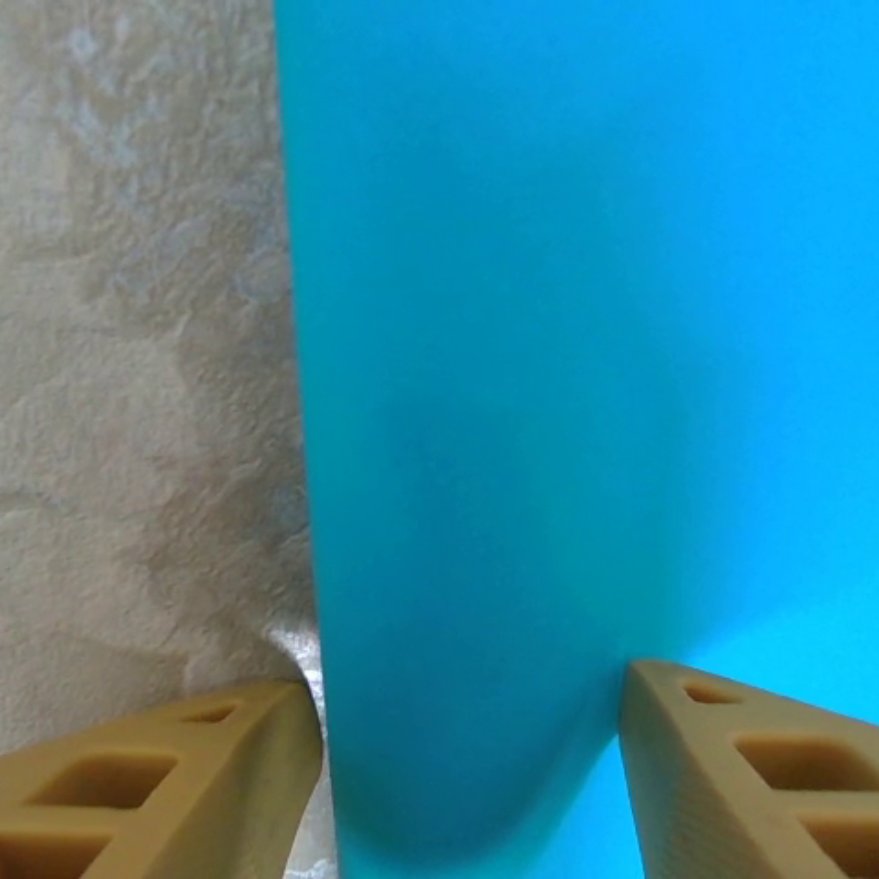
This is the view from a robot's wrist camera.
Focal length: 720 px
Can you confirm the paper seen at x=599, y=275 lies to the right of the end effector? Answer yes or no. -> Yes
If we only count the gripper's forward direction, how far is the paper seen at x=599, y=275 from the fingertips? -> About 0.006 m
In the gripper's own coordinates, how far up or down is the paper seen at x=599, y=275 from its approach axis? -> Up by 0.054 m
